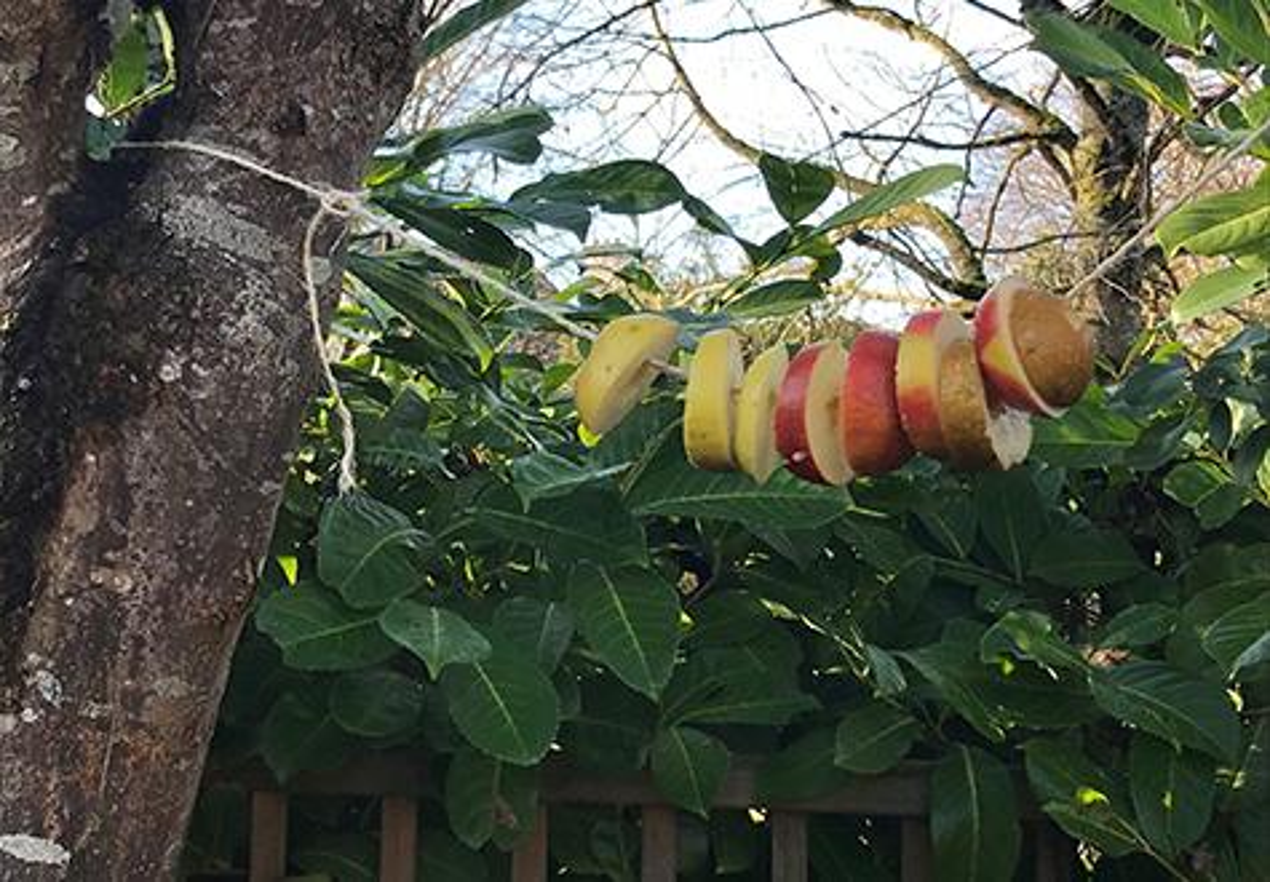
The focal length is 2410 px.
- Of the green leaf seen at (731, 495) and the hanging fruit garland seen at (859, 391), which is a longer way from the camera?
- That's the green leaf.
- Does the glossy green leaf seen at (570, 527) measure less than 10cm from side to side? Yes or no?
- yes
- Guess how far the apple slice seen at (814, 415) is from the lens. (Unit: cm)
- Maybe 115.2cm.
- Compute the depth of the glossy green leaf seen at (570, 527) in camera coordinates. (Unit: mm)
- Around 1602mm.
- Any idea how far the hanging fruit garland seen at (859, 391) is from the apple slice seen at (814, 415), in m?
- I'd say 0.028m.
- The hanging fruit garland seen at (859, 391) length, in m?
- Maybe 0.243m.
